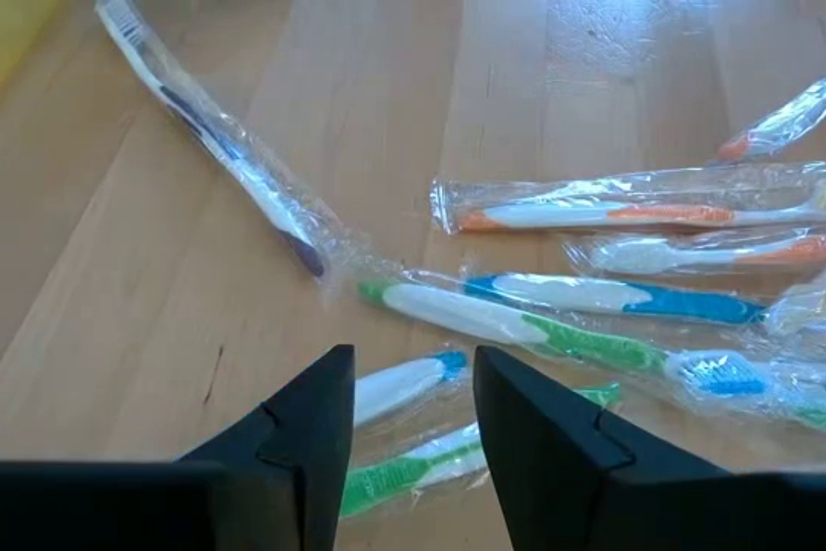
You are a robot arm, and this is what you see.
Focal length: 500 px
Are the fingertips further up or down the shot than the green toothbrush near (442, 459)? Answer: up
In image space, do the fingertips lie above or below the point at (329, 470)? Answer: above
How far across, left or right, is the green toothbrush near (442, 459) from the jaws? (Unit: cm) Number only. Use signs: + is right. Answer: +1.4
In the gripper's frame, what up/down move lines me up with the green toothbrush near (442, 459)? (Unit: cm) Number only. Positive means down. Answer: +5.1
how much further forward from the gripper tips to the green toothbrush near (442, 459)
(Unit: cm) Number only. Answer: 3.1
